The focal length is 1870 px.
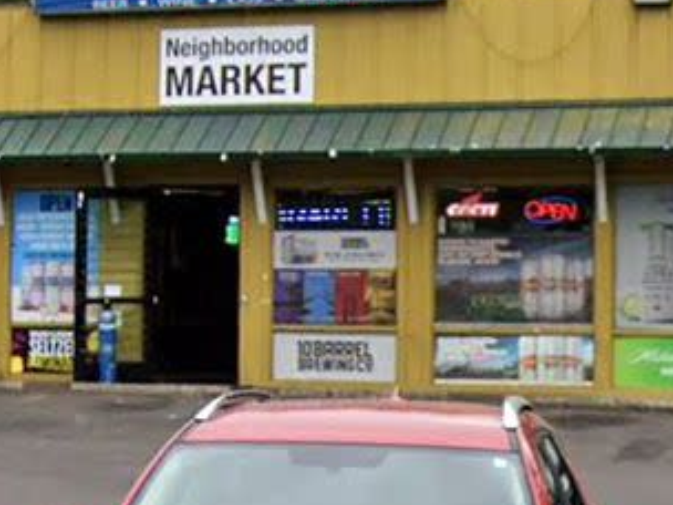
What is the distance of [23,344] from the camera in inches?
986

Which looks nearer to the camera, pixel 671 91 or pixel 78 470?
pixel 78 470

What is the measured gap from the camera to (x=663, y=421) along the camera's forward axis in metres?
20.9

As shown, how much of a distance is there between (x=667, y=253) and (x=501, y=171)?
226 centimetres

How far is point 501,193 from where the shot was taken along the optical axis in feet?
76.5

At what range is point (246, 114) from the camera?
23.9 metres

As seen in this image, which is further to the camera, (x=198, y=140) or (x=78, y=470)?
(x=198, y=140)

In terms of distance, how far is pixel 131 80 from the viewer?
24.5m

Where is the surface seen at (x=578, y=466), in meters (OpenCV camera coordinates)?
(2.19, 1.93, 17.03)

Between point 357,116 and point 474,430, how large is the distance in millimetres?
17003

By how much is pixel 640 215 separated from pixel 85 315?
7411 millimetres

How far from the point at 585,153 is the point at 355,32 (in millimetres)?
3539

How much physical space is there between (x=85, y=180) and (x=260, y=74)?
2838 mm

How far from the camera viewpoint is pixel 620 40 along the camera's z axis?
74.6 feet

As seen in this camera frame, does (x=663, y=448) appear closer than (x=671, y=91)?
Yes

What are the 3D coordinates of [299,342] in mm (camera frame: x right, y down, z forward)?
(-467, 1144, 23917)

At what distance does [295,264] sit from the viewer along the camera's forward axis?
78.7 feet

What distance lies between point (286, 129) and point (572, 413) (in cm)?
503

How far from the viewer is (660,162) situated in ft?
74.2

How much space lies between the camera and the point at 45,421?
20.8 m

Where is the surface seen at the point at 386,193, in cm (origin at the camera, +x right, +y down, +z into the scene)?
(63, -74, 2366)
